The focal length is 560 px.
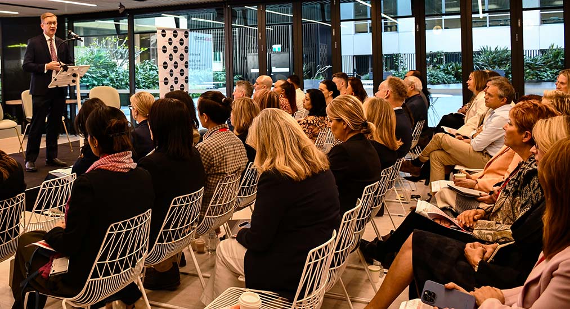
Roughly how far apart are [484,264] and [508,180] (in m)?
0.93

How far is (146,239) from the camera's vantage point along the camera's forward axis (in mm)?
2891

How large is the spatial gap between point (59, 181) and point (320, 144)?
9.09 feet

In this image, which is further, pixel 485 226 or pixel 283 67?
pixel 283 67

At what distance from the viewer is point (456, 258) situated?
2723 mm

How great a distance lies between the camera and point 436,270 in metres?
2.72

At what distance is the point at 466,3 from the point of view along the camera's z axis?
31.9 ft

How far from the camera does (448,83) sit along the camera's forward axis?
10.1m

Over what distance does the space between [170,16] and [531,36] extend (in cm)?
725

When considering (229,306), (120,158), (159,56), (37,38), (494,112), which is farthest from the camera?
(159,56)

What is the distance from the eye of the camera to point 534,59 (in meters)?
9.41

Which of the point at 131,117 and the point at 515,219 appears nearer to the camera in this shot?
the point at 515,219

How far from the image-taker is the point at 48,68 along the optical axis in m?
7.20

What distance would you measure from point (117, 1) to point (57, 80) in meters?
4.44

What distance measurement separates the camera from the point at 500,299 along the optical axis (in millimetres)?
2205

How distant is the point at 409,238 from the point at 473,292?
2.27 feet

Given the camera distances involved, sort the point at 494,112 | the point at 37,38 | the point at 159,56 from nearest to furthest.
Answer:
the point at 494,112 < the point at 37,38 < the point at 159,56

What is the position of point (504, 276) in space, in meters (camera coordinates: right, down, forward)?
(0.99, 0.55, 2.53)

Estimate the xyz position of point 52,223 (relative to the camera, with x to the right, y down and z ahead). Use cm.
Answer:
(-161, 48, 389)

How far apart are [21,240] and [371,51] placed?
845 centimetres

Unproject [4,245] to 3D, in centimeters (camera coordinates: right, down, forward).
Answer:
(-156, 51, 311)

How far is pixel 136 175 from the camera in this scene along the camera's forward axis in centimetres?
280

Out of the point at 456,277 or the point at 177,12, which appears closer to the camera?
the point at 456,277
